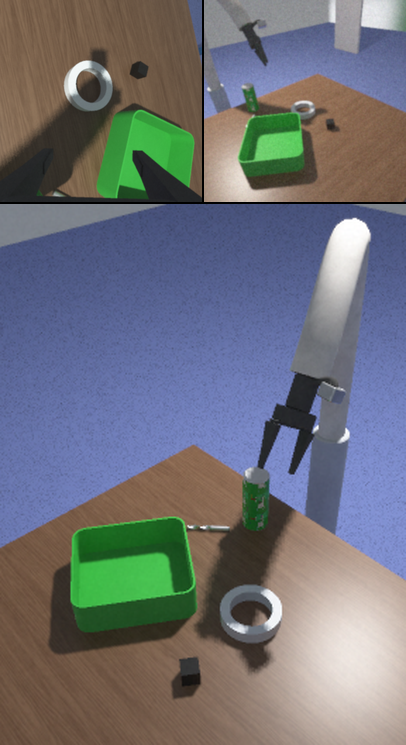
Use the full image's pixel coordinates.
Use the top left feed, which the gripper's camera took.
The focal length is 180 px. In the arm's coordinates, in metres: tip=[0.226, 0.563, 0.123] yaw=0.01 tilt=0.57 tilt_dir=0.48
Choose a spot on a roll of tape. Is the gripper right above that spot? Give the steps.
Roll of tape: at (103, 81)
Where the gripper would land: (36, 136)
Offset right in the picture ~ 0.142 m
Offset up in the picture ~ 0.124 m
Picture right, in the arm's axes = (cos(yaw), sin(yaw)) = (cos(0.01), sin(0.01)) = (1.000, 0.010)
Picture up, in the arm's axes = (-sin(yaw), cos(yaw)) = (-0.010, 1.000)
Move = offset right * picture right + offset up * picture up = 0.142 * (1.000, 0.010) + 0.124 * (-0.010, 1.000) = (0.141, 0.125) m
Goal = tip + move = (0.226, 0.563) + (0.141, 0.125) = (0.367, 0.688) m
Distance to move = sqrt(0.141**2 + 0.125**2) = 0.188 m
Lined up (within 0.02 m)? 0.188 >= 0.02, so no
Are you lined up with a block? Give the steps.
Block: at (139, 70)
Where the gripper would land: (36, 136)
Offset right in the picture ~ 0.240 m
Offset up in the picture ~ 0.161 m
Picture right, in the arm's axes = (cos(yaw), sin(yaw)) = (cos(0.01), sin(0.01)) = (1.000, 0.010)
Picture up, in the arm's axes = (-sin(yaw), cos(yaw)) = (-0.010, 1.000)
Move = offset right * picture right + offset up * picture up = 0.240 * (1.000, 0.010) + 0.161 * (-0.010, 1.000) = (0.238, 0.163) m
Goal = tip + move = (0.226, 0.563) + (0.238, 0.163) = (0.464, 0.726) m
Distance to move = sqrt(0.238**2 + 0.163**2) = 0.288 m
Lined up (within 0.02 m)? 0.288 >= 0.02, so no
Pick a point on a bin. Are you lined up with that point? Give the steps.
Bin: at (147, 139)
Where the gripper would land: (36, 136)
Offset right in the picture ~ 0.290 m
Offset up in the picture ~ -0.013 m
Picture right, in the arm's axes = (cos(yaw), sin(yaw)) = (cos(0.01), sin(0.01)) = (1.000, 0.010)
Picture up, in the arm's axes = (-sin(yaw), cos(yaw)) = (-0.010, 1.000)
Move = offset right * picture right + offset up * picture up = 0.290 * (1.000, 0.010) + (-0.013) * (-0.010, 1.000) = (0.290, -0.010) m
Goal = tip + move = (0.226, 0.563) + (0.290, -0.010) = (0.516, 0.553) m
Distance to move = sqrt(0.290**2 + (-0.010)**2) = 0.290 m
Lined up (within 0.02 m)? 0.290 >= 0.02, so no
